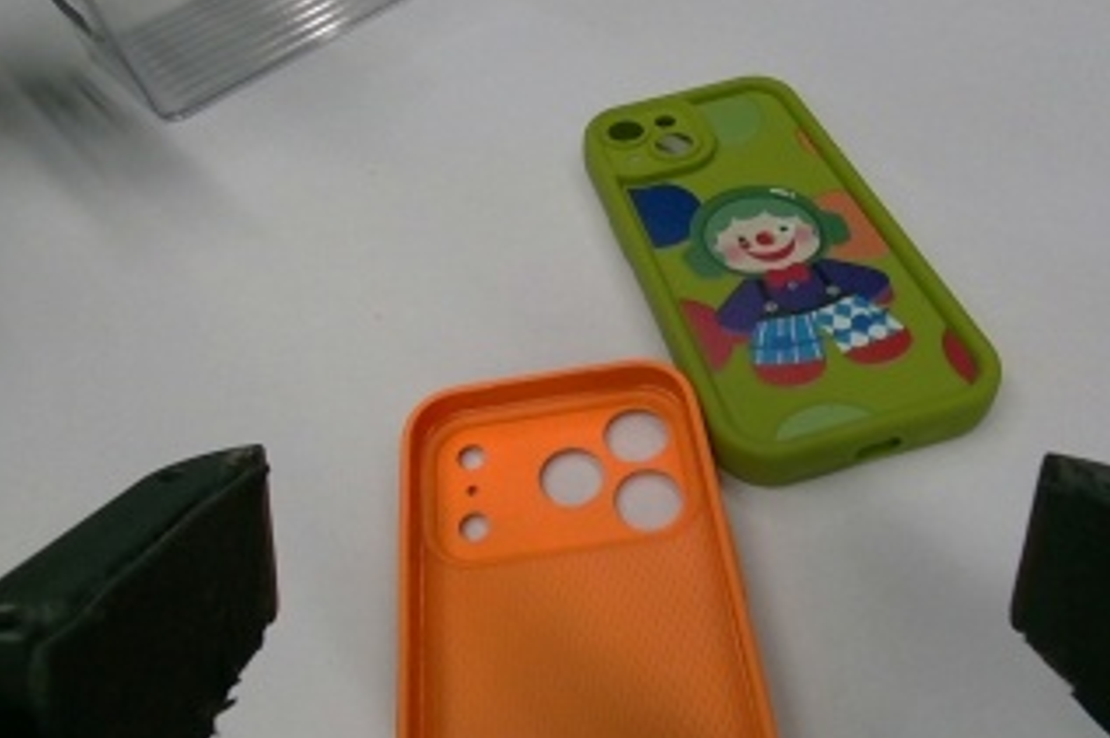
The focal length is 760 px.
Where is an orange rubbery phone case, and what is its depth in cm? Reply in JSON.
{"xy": [586, 718], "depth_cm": 15.9}
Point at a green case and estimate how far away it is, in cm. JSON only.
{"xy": [831, 351], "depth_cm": 19.6}
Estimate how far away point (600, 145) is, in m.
0.254
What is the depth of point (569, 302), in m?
0.231
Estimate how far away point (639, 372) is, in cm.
19.9
